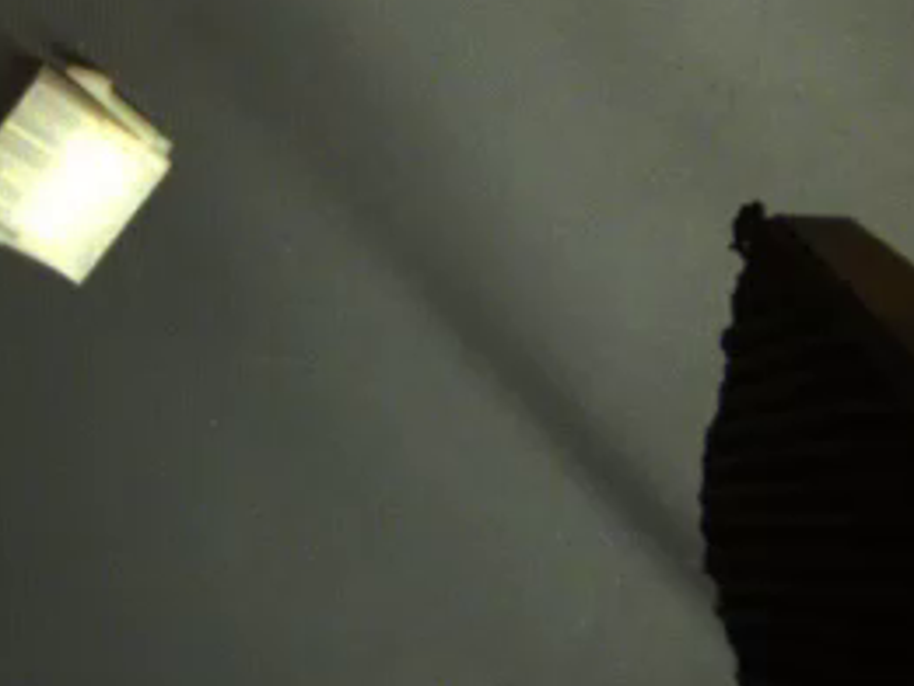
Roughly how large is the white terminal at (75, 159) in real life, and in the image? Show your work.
True size ≈ 2.5 cm
Opposite edges: (12, 247), (119, 99)
Size in pixels = √((119 - 12)² + (247 - 99)²) = 183 px
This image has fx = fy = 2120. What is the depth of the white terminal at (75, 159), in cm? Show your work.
Depth = focal length · true size / size in pixels = 2120 · 2.5 / 183 = 29.0 cm
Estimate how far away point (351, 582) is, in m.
0.30
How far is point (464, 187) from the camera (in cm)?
28.9
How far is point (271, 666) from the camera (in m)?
0.30
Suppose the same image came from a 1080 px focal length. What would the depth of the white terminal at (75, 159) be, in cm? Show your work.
Depth = focal length · true size / size in pixels = 1080 · 2.5 / 183 = 14.8 cm
